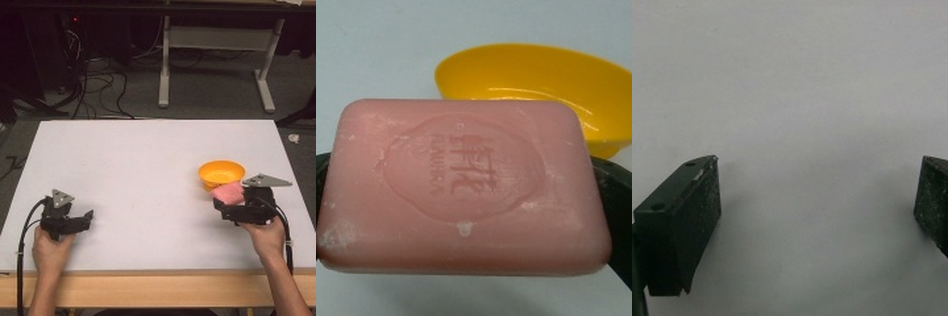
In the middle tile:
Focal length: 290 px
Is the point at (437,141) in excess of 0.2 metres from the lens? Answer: No
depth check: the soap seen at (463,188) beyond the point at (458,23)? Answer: No
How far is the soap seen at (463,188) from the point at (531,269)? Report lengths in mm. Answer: 25 millimetres
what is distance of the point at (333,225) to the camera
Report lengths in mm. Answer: 65 millimetres
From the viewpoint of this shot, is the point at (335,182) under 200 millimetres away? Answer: Yes
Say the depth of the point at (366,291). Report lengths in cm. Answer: 15.6 centimetres
